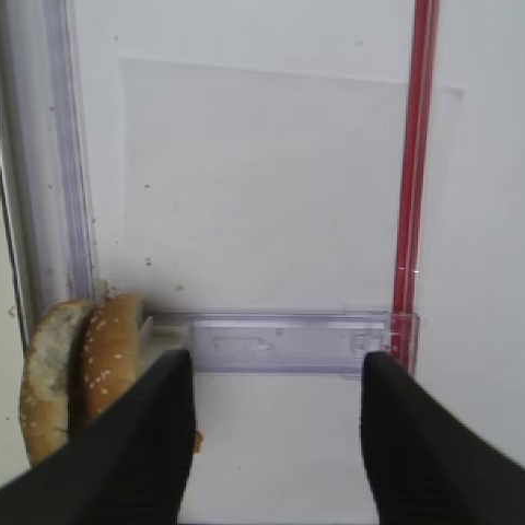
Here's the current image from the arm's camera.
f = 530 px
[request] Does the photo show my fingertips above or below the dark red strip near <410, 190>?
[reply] below
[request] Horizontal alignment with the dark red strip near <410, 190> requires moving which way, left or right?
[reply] right
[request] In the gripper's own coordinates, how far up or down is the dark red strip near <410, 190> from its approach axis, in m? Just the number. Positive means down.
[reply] -0.004
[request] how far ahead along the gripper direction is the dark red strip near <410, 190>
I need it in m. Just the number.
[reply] 0.150
